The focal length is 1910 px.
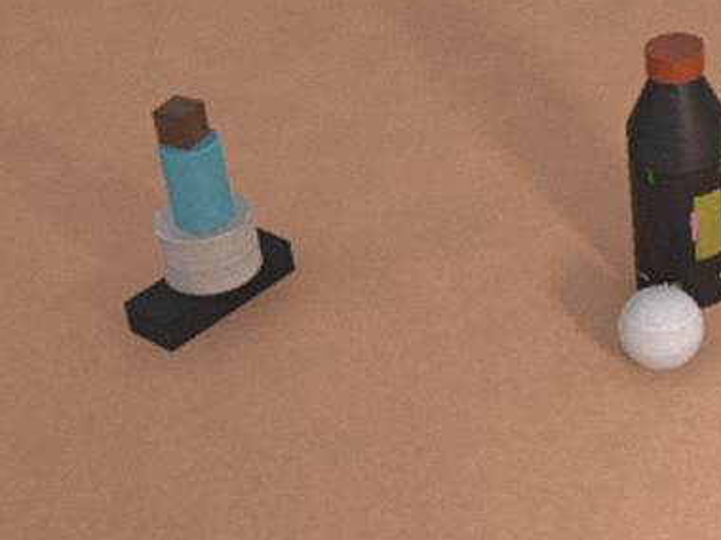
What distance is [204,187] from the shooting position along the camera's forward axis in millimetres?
1026

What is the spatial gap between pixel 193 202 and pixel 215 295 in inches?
2.35

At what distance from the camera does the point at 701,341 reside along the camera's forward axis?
38.02 inches

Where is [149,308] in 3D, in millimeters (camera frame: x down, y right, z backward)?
(21, -116, -1051)

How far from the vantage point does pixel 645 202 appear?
989 millimetres

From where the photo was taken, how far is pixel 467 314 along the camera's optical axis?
3.415 feet

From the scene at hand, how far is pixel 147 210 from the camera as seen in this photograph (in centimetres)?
118.0

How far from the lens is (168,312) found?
1046mm

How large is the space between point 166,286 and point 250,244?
55mm

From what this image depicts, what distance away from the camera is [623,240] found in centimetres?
108.1

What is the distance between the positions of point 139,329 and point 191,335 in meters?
0.03

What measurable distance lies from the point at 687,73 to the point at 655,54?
0.02 m

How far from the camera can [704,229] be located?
3.245 feet

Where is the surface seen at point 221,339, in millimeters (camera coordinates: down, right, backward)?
(38, -76, -1053)
